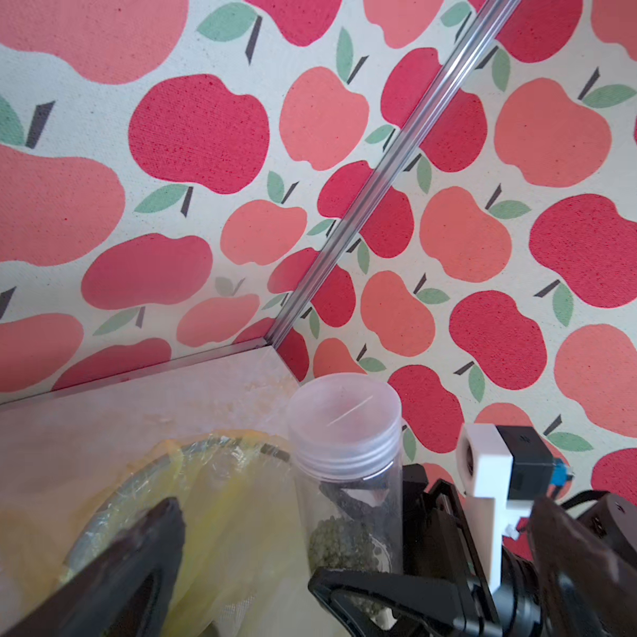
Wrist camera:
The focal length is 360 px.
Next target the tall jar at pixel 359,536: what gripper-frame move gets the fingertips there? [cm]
right: 0.1 cm, then down: 9.0 cm, then forward: 5.1 cm
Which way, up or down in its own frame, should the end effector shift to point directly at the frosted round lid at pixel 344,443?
down
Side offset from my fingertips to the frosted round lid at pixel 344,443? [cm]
left: 0.6 cm
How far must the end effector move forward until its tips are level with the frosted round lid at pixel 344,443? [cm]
approximately 6.4 cm
